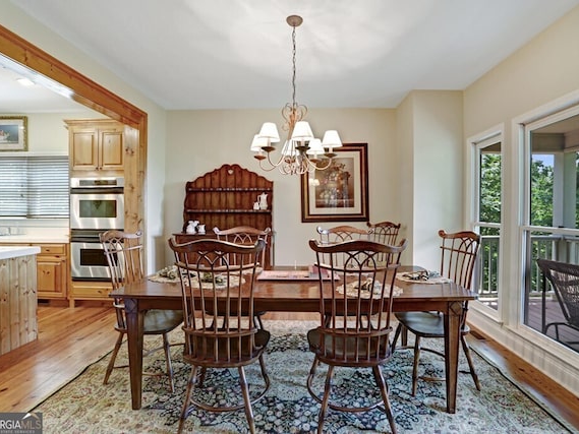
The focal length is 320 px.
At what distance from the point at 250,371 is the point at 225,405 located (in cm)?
45

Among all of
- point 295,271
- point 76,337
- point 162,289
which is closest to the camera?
point 162,289

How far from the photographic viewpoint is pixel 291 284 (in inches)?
85.1

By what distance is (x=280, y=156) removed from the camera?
4.56m

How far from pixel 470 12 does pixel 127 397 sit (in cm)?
358

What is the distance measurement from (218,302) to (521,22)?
2983mm

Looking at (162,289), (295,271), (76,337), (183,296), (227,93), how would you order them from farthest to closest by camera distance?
1. (227,93)
2. (76,337)
3. (295,271)
4. (162,289)
5. (183,296)

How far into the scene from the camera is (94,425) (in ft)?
6.21

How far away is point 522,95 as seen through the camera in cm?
271

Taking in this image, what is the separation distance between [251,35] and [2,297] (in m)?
3.12

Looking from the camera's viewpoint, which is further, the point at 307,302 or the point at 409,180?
the point at 409,180

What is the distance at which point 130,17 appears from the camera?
242 centimetres

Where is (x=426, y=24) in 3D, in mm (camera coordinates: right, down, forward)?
(1056, -1474, 2402)

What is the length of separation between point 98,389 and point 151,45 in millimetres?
2743

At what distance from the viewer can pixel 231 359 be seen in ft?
5.76

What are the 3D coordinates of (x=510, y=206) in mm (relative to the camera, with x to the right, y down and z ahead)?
(2058, -95, 2884)

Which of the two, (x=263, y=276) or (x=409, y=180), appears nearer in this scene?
(x=263, y=276)

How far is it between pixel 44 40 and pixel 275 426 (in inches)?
127

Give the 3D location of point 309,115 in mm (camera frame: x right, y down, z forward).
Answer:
(293, -1434, 4487)

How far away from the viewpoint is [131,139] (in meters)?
3.96

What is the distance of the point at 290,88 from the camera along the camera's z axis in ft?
12.3

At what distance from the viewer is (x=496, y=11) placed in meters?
2.23

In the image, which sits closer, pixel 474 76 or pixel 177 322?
pixel 177 322
